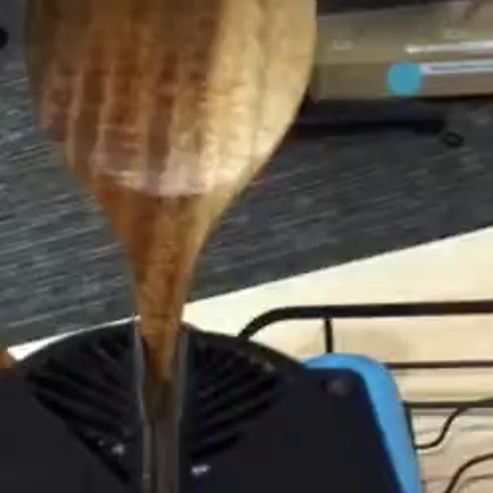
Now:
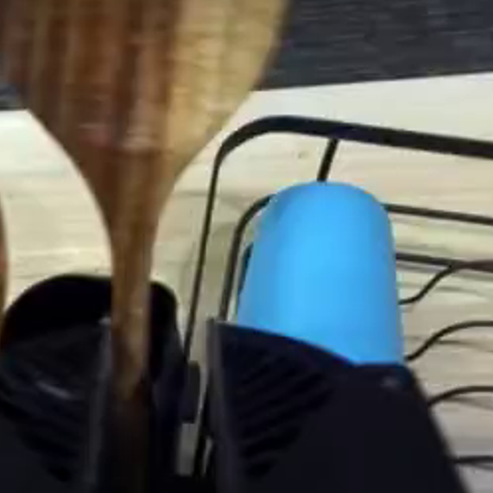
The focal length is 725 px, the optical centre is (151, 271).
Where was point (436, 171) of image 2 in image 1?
[442, 324]
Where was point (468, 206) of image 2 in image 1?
[477, 351]
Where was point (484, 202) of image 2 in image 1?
[490, 345]
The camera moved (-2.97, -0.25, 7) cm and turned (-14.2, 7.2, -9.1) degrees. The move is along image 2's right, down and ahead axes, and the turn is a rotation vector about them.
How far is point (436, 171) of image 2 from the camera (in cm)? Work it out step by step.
Same point in image 1: (442, 324)
Lens distortion: small
With the camera's turn undone = (442, 324) rotated by (14.2, -7.2, 9.1) degrees = (345, 182)
Parallax in x = 345 - 436 = -91 px
Pixels from centre = 345 - 151 = 194 px
Depth = (focal length * move right - pixels from centre * move ahead) / parallax = (725 * (-2.97) - 194 * 7) / (-91) = (-2153.25 - 1358) / (-91) = -3511.25 / (-91) = 38.6 cm
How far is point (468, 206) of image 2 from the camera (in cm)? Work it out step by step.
Same point in image 1: (477, 351)
Lens distortion: small
With the camera's turn undone = (477, 351) rotated by (14.2, -7.2, 9.1) degrees = (370, 213)
Parallax in x = 370 - 468 = -98 px
Pixels from centre = 370 - 151 = 219 px
Depth = (focal length * move right - pixels from centre * move ahead) / parallax = (725 * (-2.97) - 219 * 7) / (-98) = (-2153.25 - 1533) / (-98) = -3686.25 / (-98) = 37.6 cm
